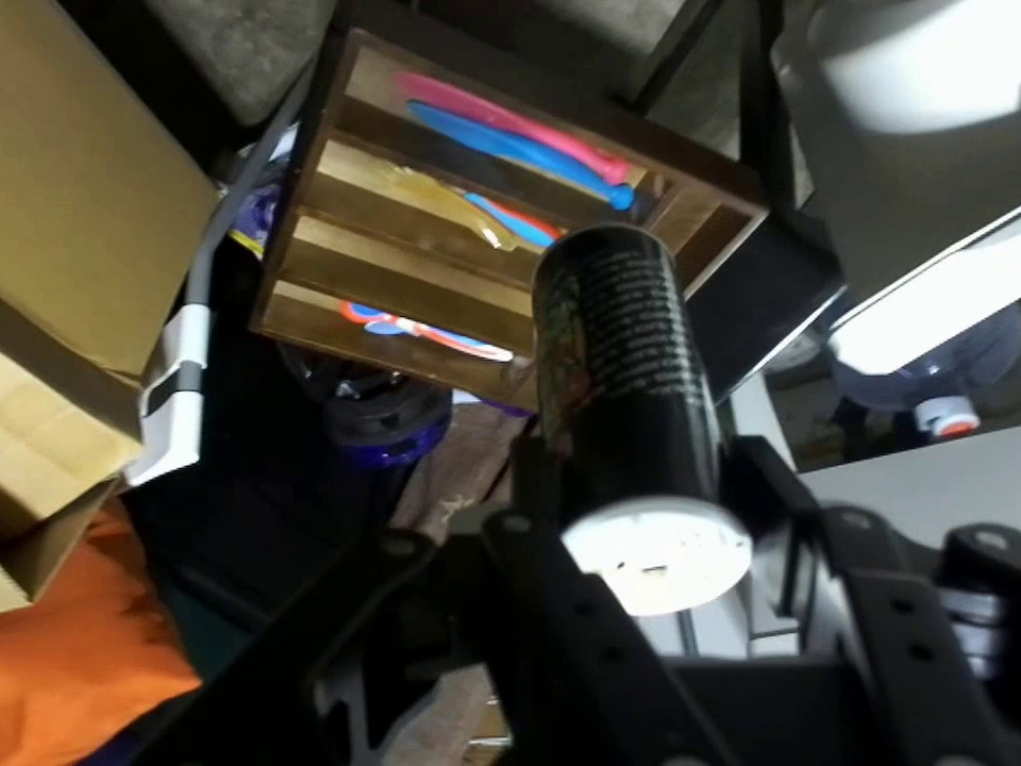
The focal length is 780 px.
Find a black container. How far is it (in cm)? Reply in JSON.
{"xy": [628, 411], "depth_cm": 15.9}
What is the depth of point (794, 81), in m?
0.677
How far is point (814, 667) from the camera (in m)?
0.095
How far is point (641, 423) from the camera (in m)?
0.157
